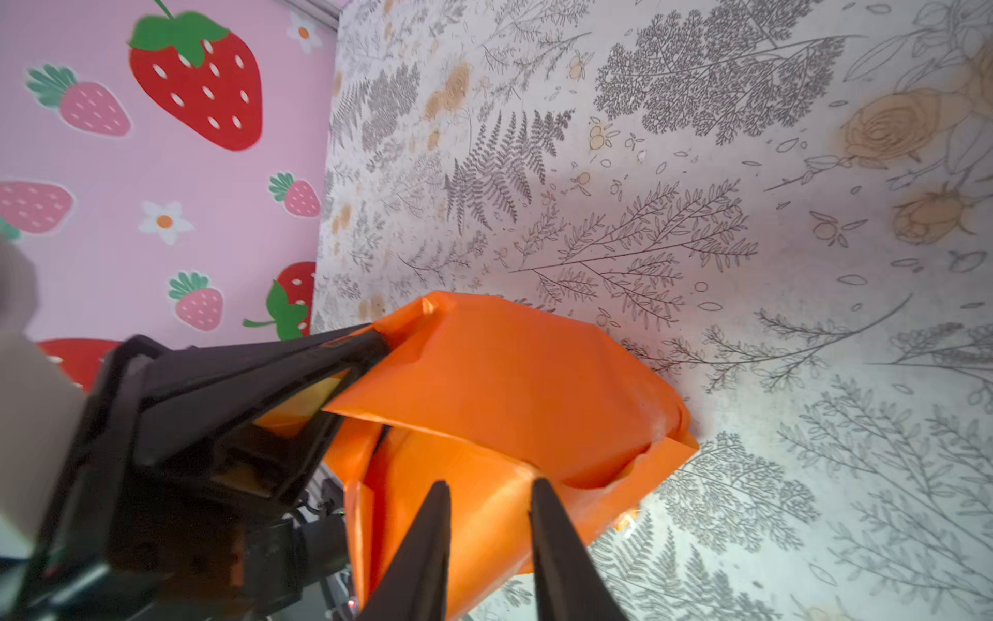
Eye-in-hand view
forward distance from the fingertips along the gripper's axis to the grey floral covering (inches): 5.8
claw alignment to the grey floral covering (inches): right by 4.9, then up by 2.4
